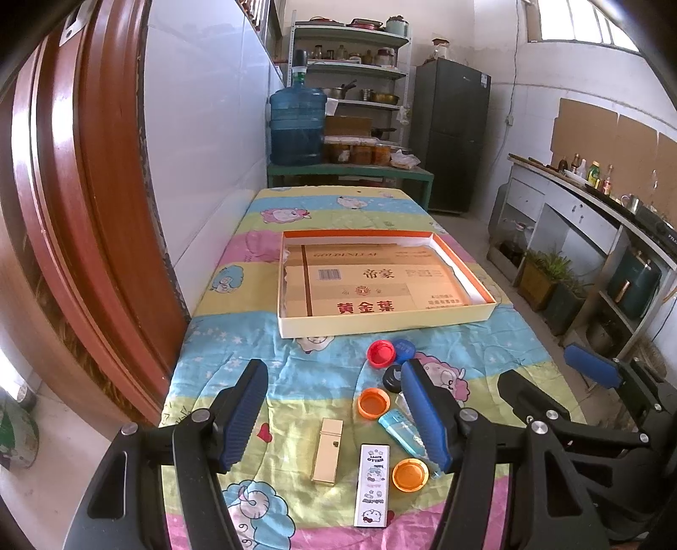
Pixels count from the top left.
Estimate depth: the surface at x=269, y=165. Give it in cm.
106.4 centimetres.
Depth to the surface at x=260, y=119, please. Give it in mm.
789 millimetres.
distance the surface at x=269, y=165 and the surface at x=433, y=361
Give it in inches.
43.9 inches.
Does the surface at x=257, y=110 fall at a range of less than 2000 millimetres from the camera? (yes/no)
Yes.
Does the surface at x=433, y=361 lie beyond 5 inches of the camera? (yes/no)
Yes.
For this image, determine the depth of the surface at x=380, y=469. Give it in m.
0.178 metres.
